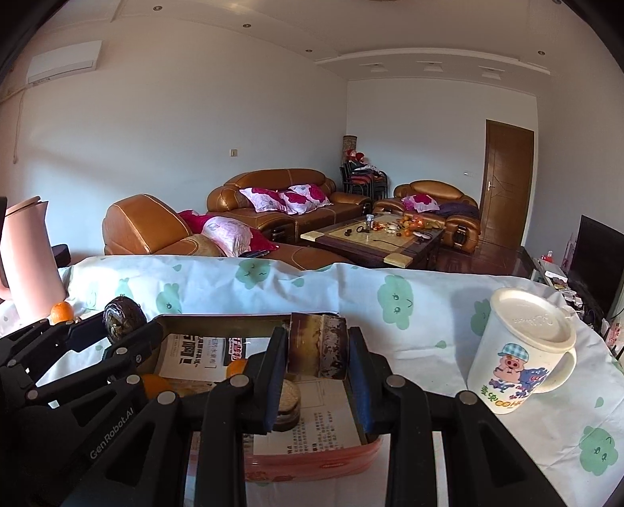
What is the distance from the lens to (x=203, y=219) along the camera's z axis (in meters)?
1.38

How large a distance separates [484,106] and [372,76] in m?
2.09

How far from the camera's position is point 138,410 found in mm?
63

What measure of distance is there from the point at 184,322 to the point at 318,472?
0.640ft

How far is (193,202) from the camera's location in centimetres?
241.0

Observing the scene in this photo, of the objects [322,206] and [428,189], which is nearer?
[322,206]

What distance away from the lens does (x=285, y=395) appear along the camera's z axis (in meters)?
0.16

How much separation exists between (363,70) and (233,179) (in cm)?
308.8

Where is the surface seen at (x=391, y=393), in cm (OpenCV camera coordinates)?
(2.6, 4.5, 6.7)

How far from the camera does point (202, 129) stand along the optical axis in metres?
2.25

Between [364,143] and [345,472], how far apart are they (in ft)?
15.62

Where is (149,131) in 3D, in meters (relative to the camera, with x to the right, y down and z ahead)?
(-1.566, -1.220, 1.776)

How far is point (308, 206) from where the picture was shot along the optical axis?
9.024 ft

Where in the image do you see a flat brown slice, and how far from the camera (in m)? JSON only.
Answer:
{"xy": [318, 345], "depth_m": 0.107}

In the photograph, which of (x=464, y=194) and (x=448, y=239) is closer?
(x=448, y=239)

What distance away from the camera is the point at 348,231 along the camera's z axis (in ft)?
5.92

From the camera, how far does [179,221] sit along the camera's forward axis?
1142 millimetres

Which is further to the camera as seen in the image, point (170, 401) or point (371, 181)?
point (371, 181)
